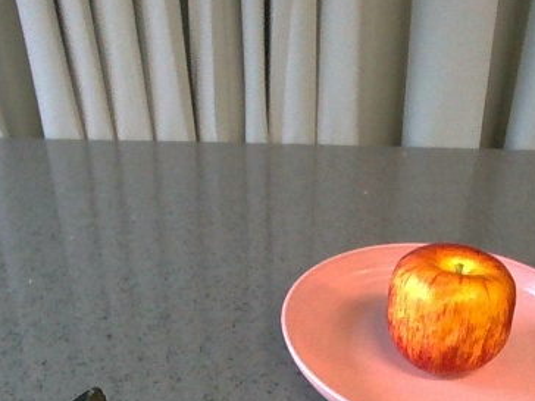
Measured across, the apple comes to 6.6 cm.
